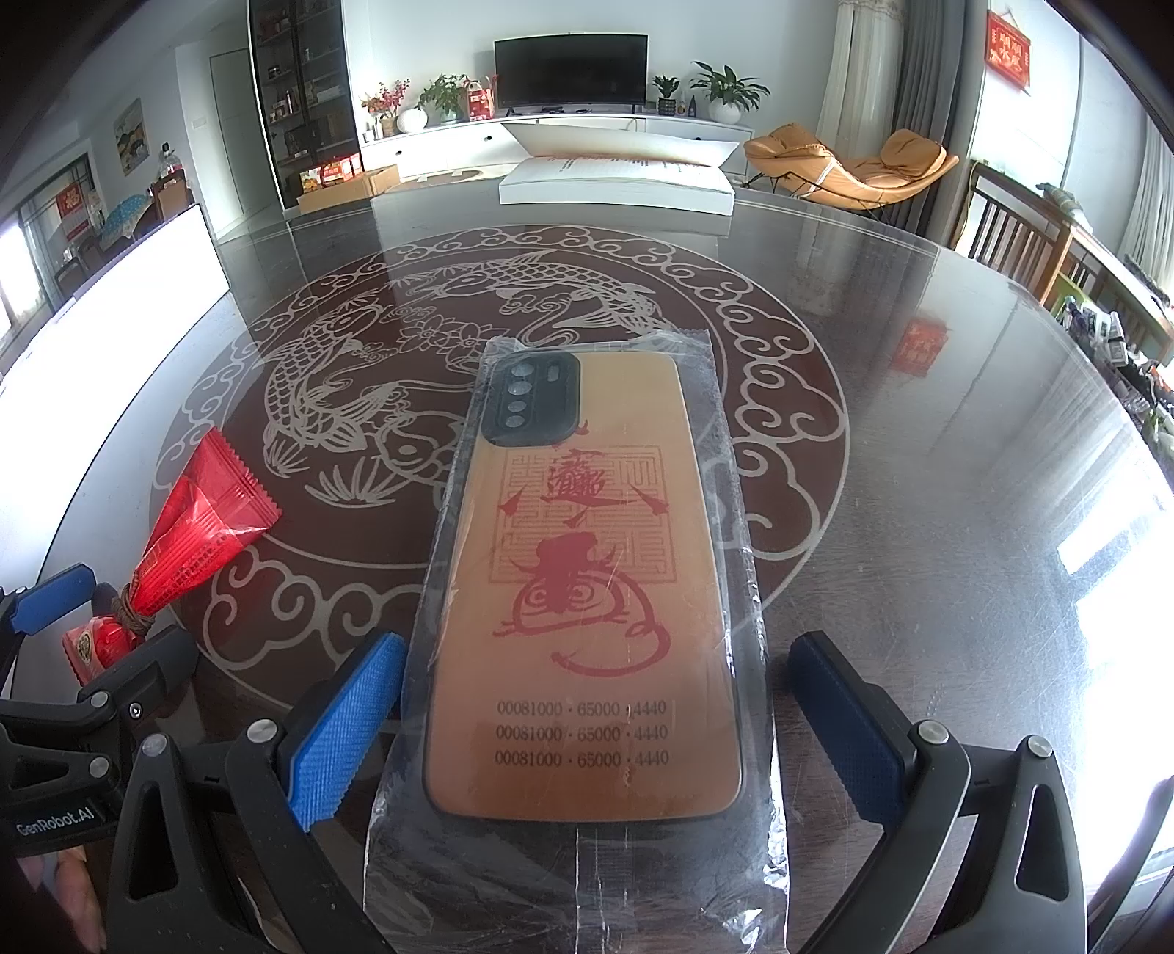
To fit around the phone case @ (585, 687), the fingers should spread 5.9 centimeters.
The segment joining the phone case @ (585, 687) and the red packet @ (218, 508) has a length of 13.0 centimeters.
